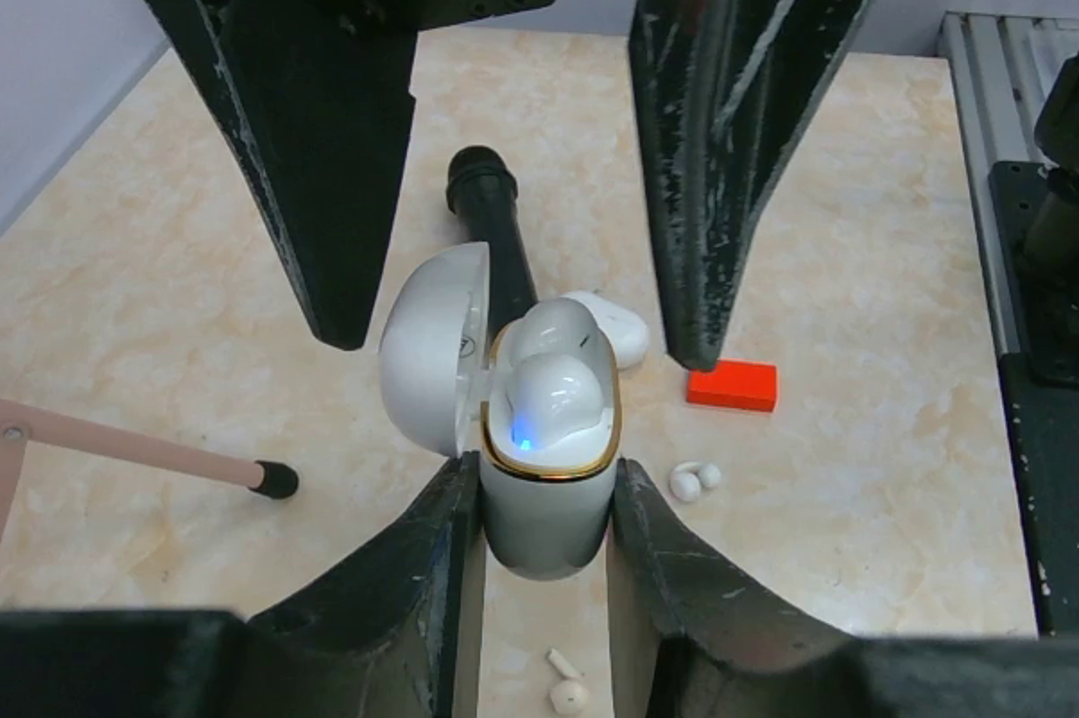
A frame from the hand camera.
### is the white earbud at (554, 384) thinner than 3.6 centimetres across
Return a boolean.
true

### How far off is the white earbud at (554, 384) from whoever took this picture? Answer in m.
0.120 metres

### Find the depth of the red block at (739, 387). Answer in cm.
44.9 centimetres

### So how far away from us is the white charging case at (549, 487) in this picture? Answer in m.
0.115 metres

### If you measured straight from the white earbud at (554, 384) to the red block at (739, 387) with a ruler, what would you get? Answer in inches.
13.7 inches

